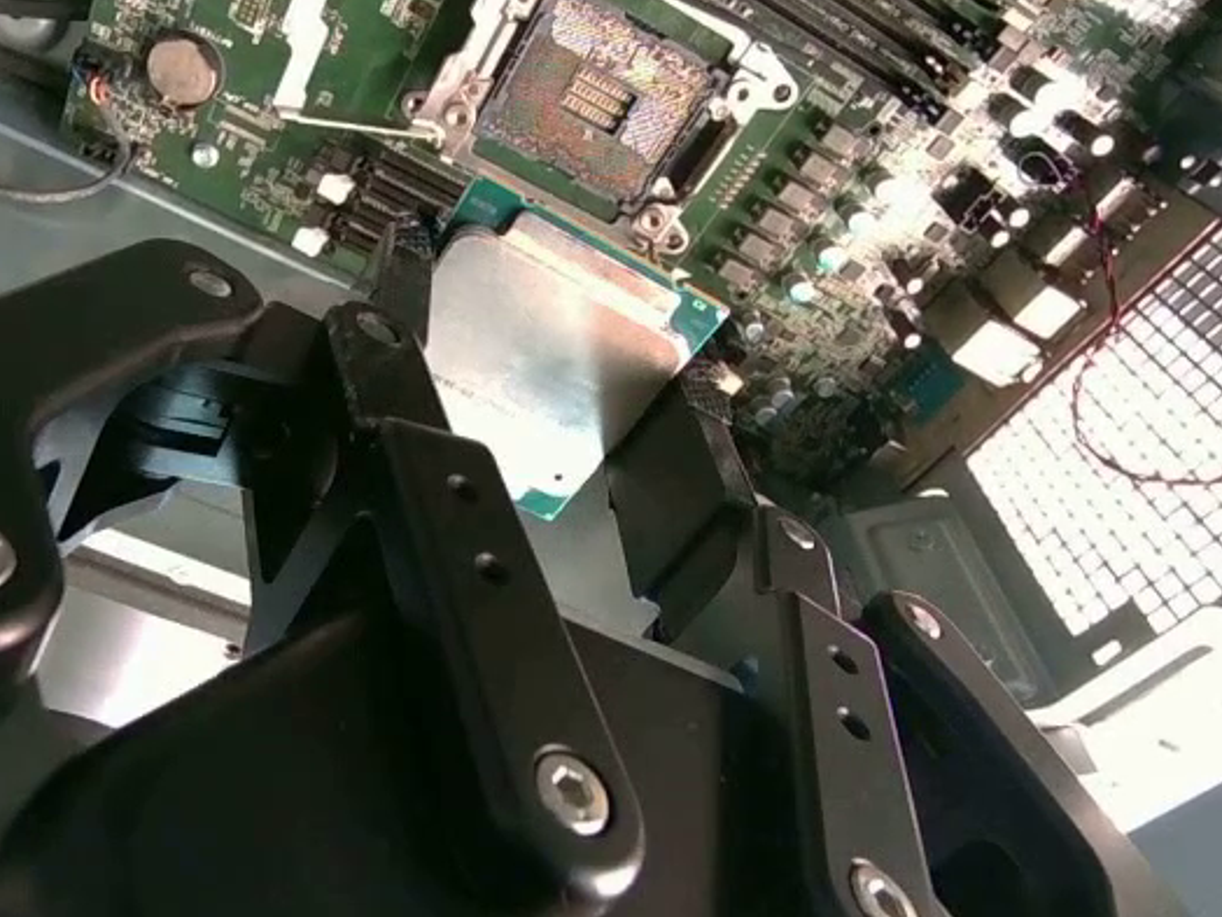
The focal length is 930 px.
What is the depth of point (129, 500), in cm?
10.1
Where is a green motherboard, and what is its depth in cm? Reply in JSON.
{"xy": [796, 73], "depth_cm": 27.1}
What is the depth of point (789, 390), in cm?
33.0
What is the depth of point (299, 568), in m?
0.101
